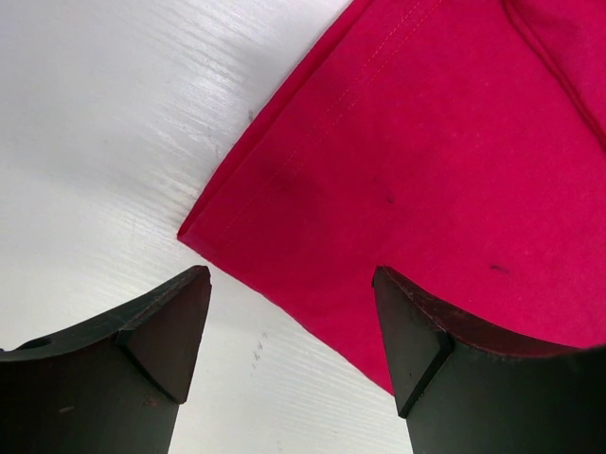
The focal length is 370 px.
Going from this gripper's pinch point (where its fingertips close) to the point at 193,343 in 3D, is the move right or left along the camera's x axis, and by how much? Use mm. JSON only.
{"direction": "left", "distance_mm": 34}

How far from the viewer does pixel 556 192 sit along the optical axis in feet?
0.631

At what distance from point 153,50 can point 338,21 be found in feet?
0.259

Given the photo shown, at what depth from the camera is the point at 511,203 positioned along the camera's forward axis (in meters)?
0.193

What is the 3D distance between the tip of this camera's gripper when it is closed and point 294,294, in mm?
57

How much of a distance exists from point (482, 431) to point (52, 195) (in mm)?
194

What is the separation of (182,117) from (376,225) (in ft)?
0.351

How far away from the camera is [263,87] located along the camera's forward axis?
16.4cm

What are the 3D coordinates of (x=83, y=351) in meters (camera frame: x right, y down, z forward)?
(-0.041, 0.022, 0.067)

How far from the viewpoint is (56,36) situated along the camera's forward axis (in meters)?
0.150

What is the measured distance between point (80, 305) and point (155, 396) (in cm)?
12.7

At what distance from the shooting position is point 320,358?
221 millimetres

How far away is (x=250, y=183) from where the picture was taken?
17.7 centimetres

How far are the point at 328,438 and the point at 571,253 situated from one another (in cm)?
18.9

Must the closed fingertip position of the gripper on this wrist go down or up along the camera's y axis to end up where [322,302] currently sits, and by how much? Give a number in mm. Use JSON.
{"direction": "down", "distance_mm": 23}

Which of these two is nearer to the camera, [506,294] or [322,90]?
[322,90]

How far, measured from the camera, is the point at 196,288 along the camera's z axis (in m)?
0.134

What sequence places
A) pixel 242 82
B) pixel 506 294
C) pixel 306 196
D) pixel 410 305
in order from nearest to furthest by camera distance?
pixel 410 305 → pixel 242 82 → pixel 306 196 → pixel 506 294

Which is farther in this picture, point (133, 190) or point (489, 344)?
point (133, 190)

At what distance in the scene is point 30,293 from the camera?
192mm

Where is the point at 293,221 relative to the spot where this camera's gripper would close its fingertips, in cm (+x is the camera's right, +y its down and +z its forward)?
(-0.1, -2.2, 3.8)

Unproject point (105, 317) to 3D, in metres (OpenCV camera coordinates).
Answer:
(-0.050, 0.021, 0.092)

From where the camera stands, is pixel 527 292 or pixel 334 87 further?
pixel 527 292

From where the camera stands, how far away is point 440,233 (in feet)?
0.643

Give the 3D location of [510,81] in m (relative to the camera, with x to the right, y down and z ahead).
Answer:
(0.095, -0.070, 0.170)

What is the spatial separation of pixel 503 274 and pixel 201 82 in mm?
187

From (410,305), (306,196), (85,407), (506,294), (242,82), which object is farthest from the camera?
(506,294)
